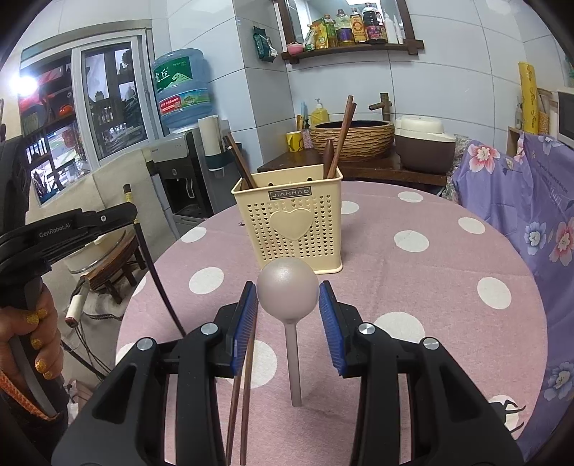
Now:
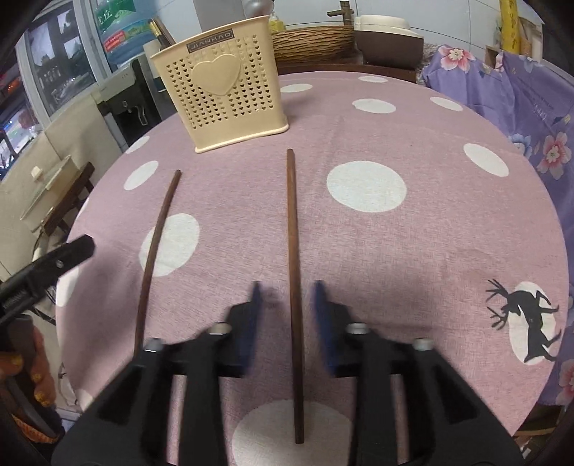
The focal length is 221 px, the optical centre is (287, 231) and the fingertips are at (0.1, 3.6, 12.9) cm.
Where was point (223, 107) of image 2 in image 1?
[293, 249]
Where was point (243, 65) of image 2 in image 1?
[315, 219]
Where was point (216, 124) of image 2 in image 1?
[284, 259]
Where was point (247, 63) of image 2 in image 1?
[319, 218]
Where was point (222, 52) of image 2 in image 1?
[300, 206]
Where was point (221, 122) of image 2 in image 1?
[288, 259]
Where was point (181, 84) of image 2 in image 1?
[259, 224]
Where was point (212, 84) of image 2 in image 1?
[286, 230]
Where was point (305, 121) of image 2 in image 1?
[355, 261]
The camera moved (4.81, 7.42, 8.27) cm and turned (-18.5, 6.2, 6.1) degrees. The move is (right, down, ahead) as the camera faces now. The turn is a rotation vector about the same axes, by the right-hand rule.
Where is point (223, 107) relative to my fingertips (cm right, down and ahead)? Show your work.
Match in image 1: (293, 249)
Lens distortion: too large to triangulate
Depth by eye ≈ 23.2 cm
Right of the camera ≈ -7.9 cm
Down from the camera ≈ -15.2 cm
Offset = (right, down, depth) - fingertips = (-7.9, -15.2, 23.2) - (0.1, 3.6, 12.9) = (-8.0, -18.8, 10.3) cm
Would closing now pinch that exact spot? no
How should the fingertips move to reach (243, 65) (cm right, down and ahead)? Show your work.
Match in image 1: (315, 219)
Lens distortion: too large to triangulate
Depth by eye ≈ 18.8 cm
Right of the camera ≈ -4.9 cm
Down from the camera ≈ -18.3 cm
Offset = (right, down, depth) - fingertips = (-4.9, -18.3, 18.8) - (0.1, 3.6, 12.9) = (-5.0, -21.9, 5.9) cm
Would closing now pinch that exact spot? no
